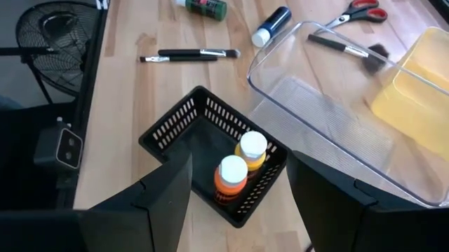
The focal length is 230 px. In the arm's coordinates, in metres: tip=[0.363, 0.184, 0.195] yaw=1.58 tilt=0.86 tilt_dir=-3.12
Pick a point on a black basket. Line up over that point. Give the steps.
Black basket: at (175, 126)
Where the gripper would land: (234, 215)
Error right in the image ≈ -0.079 m
Error up in the image ≈ 0.114 m
Image right, in the arm's axes = (cos(yaw), sin(yaw)) = (cos(1.58), sin(1.58)) = (-0.009, 1.000)
Image up, in the arm's axes = (-sin(yaw), cos(yaw)) = (-1.000, -0.009)
Move = error right × image right + error up × image up = -0.079 × (-0.009, 1.000) + 0.114 × (-1.000, -0.009) = (-0.113, -0.080) m
New position = tip + move = (0.363, 0.184) + (-0.113, -0.080) = (0.250, 0.104) m
Length of the move = √((-0.113)² + (-0.080)²) = 0.138 m
Lined up to begin with (within 0.02 m)? 0.138 ≥ 0.02, so no
